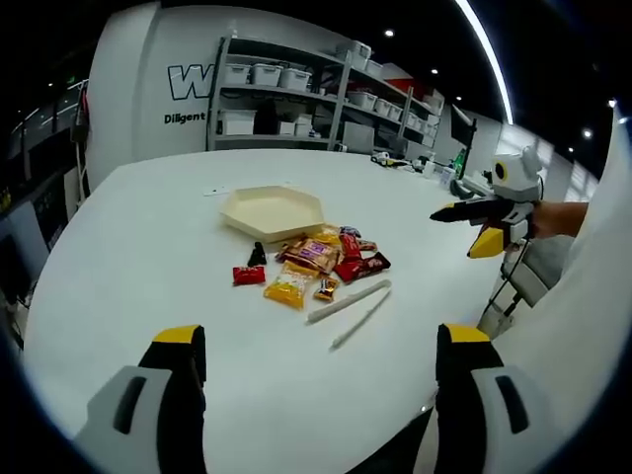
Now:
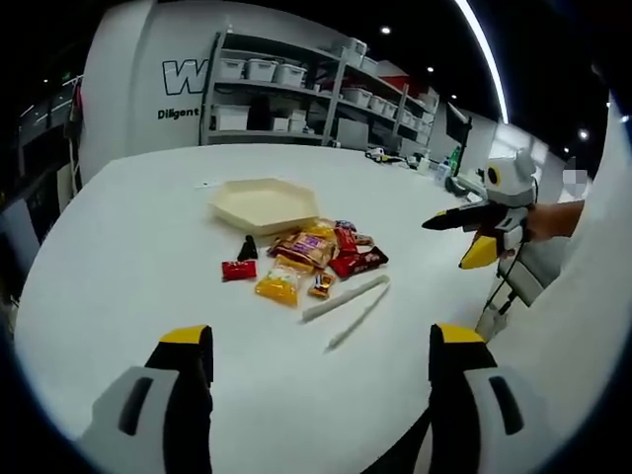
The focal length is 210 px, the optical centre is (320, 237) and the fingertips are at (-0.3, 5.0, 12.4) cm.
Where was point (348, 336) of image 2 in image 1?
[350, 337]
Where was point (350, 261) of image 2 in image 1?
[353, 266]
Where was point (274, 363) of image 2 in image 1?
[280, 362]
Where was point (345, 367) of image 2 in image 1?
[346, 366]
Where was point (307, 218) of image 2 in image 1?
[314, 225]
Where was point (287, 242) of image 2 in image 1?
[294, 248]
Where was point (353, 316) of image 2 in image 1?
[356, 318]
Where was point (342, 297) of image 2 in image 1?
[345, 301]
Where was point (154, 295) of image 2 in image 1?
[166, 300]
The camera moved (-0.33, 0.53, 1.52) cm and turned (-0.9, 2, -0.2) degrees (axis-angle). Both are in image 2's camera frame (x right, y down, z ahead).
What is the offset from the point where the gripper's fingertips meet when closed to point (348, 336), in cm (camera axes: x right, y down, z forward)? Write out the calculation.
Match in image 1: (350, 337)
Lens distortion: small
Without the rotation = (350, 337) rotated by (0.9, -2, 0.2) degrees = (342, 333)
Disparity in x = 342 - 348 = -6 px, too small to triangulate
Depth ≈ 21.1 cm
Right of the camera ≈ 3.1 cm
Down from the camera ≈ 10.9 cm
From the fingertips = (right, down, depth) - fingertips = (3.1, 10.9, 21.1) - (-0.3, 5.0, 12.4) = (3.4, 5.9, 8.7) cm
Would closing now pinch that exact spot? no
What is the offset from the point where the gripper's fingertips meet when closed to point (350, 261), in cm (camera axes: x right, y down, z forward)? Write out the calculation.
Match in image 1: (353, 266)
Lens distortion: small
Without the rotation = (353, 266) rotated by (0.9, -2, 0.2) degrees = (345, 263)
Disparity in x = 345 - 350 = -5 px, too small to triangulate
Depth ≈ 30.5 cm
Right of the camera = (x - centre x) · depth / focal length = (350 - 320) · 30.5 / 210 = 4.4 cm
Down from the camera = (y - centre y) · depth / focal length = (261 - 237) · 30.5 / 210 = 3.5 cm
From the fingertips = (right, down, depth) - fingertips = (4.4, 3.5, 30.5) - (-0.3, 5.0, 12.4) = (4.7, -1.5, 18.1) cm
Would closing now pinch that exact spot? no
